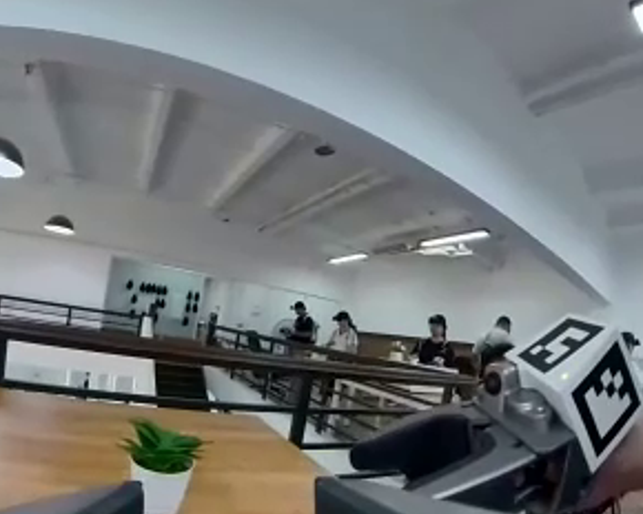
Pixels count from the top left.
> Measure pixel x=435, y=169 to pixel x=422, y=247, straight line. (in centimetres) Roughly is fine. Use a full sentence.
Measured in 3D, the distance from pixel x=435, y=169 to pixel x=422, y=247 is 368 centimetres.
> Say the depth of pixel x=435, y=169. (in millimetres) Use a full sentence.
Looking through the camera, pixel x=435, y=169 is about 2034 millimetres away.
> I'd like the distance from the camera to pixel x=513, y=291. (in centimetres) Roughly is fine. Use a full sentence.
Pixel x=513, y=291 has a depth from the camera of 552 centimetres.
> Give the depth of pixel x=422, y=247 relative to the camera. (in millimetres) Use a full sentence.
Pixel x=422, y=247 sits 5576 millimetres from the camera.
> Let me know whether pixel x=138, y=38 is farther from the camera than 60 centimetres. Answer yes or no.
yes
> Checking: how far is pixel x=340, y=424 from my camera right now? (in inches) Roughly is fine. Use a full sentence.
The z-distance from the camera to pixel x=340, y=424 is 131 inches.
